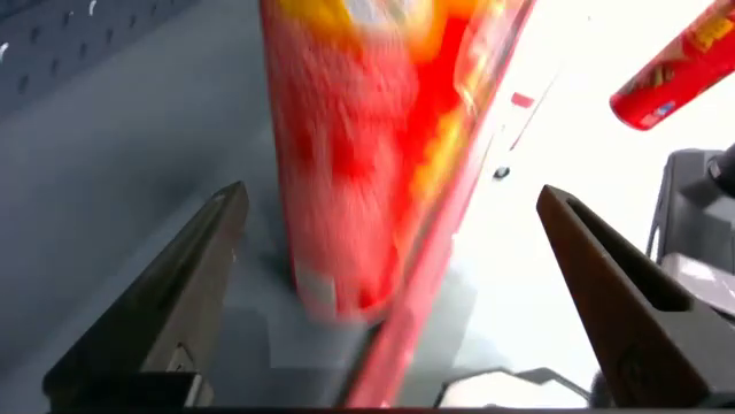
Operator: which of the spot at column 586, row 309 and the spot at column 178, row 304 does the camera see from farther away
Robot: the spot at column 586, row 309
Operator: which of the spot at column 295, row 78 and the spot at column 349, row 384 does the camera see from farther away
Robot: the spot at column 349, row 384
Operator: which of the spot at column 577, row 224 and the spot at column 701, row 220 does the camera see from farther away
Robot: the spot at column 701, row 220
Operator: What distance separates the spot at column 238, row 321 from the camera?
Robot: 20.4cm
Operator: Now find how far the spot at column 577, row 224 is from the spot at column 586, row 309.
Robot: 2.3cm
